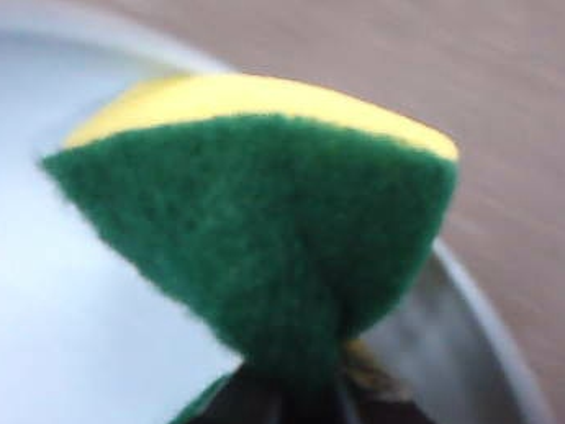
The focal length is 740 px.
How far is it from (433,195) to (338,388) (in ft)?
0.104

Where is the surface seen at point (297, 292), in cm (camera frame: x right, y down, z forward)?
(0.2, 1.2, 10.8)

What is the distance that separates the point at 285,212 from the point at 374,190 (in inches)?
0.54

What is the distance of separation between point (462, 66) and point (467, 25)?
0.037m

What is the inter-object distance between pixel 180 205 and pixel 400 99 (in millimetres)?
339

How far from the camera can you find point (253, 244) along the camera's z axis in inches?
4.14

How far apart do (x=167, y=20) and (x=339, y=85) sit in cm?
11.4

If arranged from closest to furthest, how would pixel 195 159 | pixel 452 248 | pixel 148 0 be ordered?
pixel 195 159 → pixel 452 248 → pixel 148 0

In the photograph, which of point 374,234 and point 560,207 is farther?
point 560,207

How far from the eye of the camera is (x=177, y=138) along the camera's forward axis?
10.3cm

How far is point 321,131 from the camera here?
10.4 cm

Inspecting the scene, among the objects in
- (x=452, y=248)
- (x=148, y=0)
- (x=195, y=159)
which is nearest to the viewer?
(x=195, y=159)

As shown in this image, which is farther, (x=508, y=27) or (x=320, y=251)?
(x=508, y=27)

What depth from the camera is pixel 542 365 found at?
0.338m

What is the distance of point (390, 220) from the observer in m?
0.110

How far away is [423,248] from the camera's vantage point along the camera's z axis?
11.3 centimetres

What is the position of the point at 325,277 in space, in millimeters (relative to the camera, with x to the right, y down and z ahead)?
(6, 10, 111)

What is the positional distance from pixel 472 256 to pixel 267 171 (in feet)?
0.934

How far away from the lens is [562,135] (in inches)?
16.38

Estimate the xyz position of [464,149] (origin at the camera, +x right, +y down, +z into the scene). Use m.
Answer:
(0.101, -0.035, 0.408)

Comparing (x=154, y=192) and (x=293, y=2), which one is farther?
(x=293, y=2)

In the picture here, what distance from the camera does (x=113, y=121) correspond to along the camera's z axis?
10.7 centimetres

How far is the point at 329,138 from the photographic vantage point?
0.105 meters
